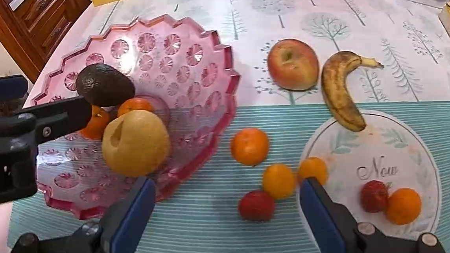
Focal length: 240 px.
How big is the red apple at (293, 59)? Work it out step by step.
Physical size ≈ 6.3 cm
Edge pixels: (293, 39), (293, 90)
Size in pixels = 90 - 39 = 51 px
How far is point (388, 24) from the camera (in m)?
0.388
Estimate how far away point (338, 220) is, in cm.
7.7
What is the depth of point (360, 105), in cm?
28.8
